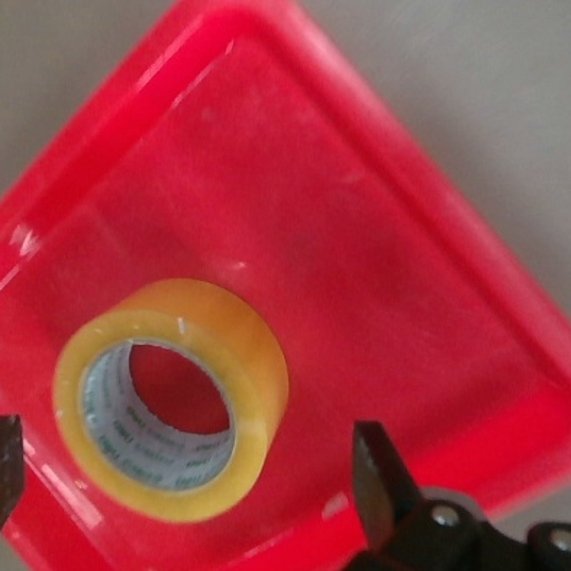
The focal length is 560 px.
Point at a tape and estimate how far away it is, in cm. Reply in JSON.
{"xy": [176, 476], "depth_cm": 28.7}
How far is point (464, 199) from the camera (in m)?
0.227
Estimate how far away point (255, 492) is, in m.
0.318
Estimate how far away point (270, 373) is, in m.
0.270
